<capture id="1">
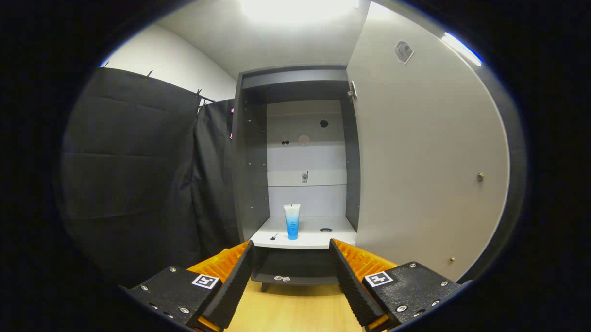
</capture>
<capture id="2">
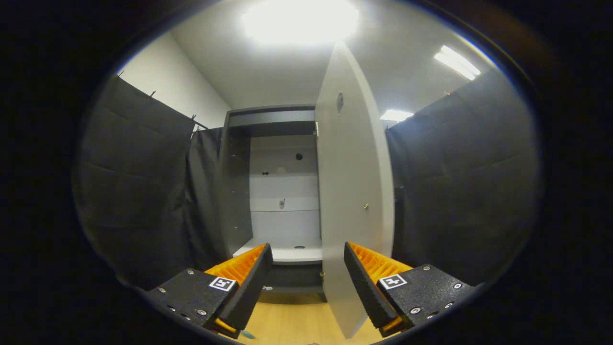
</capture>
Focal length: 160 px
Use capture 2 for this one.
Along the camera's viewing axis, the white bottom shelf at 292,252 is 54.6 centimeters out.
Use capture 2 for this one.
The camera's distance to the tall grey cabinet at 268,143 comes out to 82.4 centimeters.
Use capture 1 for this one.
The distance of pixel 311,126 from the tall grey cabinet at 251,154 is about 32.3 centimeters.
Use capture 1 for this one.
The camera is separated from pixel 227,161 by 109.0 centimeters.
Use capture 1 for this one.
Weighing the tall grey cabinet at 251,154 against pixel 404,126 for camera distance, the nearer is pixel 404,126.
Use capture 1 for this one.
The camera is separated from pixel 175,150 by 92.7 centimeters.
